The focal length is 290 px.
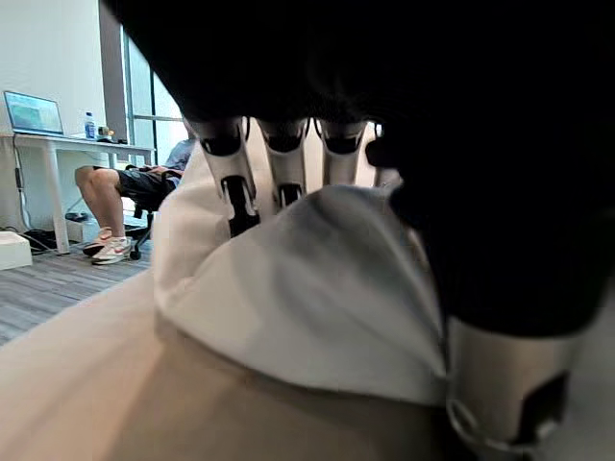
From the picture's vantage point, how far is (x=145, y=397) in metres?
0.09

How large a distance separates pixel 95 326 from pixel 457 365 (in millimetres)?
130

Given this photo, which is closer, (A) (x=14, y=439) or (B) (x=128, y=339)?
(A) (x=14, y=439)

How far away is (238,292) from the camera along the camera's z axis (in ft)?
0.34

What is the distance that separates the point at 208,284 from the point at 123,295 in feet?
0.19

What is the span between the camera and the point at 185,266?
12.7 cm

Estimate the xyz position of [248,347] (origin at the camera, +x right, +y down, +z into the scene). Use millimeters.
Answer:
(-21, 34, 93)

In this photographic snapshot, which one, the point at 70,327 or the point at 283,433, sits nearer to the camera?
the point at 283,433

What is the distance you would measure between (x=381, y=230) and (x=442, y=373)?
0.04 m

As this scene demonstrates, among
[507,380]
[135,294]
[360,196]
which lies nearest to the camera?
[507,380]

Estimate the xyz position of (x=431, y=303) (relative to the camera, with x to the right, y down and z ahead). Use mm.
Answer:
(31, 17, 77)

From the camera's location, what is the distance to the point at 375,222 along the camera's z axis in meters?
0.09

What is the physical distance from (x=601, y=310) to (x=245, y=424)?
0.09m

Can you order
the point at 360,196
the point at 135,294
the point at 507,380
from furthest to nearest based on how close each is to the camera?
the point at 135,294, the point at 360,196, the point at 507,380

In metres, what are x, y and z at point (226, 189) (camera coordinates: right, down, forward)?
(-0.037, -0.021, 0.122)

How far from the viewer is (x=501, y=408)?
0.207 feet

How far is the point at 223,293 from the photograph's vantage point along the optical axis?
0.346ft

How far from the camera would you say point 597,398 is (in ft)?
0.22

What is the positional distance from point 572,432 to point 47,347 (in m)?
0.16

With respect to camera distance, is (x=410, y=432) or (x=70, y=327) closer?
(x=410, y=432)

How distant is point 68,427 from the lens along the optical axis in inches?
3.01

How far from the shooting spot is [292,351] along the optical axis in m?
0.09

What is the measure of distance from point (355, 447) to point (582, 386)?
55 millimetres
